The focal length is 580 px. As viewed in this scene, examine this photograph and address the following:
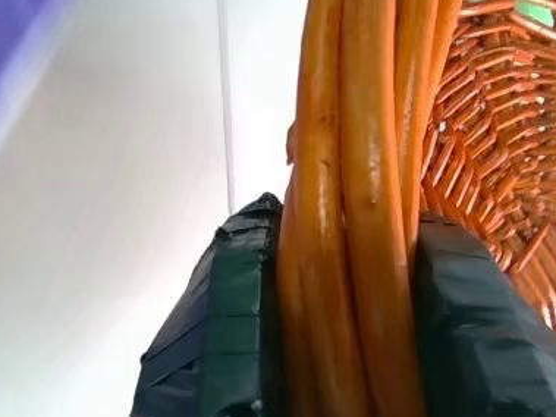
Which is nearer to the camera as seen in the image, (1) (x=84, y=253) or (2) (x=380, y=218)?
(2) (x=380, y=218)

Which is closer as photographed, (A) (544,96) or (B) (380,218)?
(B) (380,218)

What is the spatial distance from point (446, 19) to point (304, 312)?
44 mm

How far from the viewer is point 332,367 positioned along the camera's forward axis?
0.070 metres

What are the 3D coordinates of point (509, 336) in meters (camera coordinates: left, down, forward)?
(-0.024, 0.014, 0.062)

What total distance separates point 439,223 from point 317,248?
2.2 cm

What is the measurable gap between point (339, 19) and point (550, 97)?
0.510 ft

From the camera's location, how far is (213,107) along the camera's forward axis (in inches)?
11.16

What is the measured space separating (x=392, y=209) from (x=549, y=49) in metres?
0.156

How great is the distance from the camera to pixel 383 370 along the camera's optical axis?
7.0 centimetres

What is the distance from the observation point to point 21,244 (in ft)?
0.677

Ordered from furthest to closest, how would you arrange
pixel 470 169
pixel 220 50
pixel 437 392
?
pixel 220 50, pixel 470 169, pixel 437 392

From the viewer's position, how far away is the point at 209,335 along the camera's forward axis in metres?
0.063

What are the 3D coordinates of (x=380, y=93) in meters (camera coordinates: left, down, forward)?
(-0.012, -0.014, 0.069)

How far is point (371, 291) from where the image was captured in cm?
7.0

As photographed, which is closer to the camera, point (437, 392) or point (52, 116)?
point (437, 392)

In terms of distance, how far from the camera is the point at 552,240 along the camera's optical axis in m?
0.218

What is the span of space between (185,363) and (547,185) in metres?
0.188

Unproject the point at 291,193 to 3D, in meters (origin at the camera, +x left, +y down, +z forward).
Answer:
(-0.002, -0.002, 0.074)

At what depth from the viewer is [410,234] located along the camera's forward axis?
0.075 meters

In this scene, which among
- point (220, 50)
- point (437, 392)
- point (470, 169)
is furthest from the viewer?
point (220, 50)

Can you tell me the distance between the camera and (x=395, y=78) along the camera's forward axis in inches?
2.87
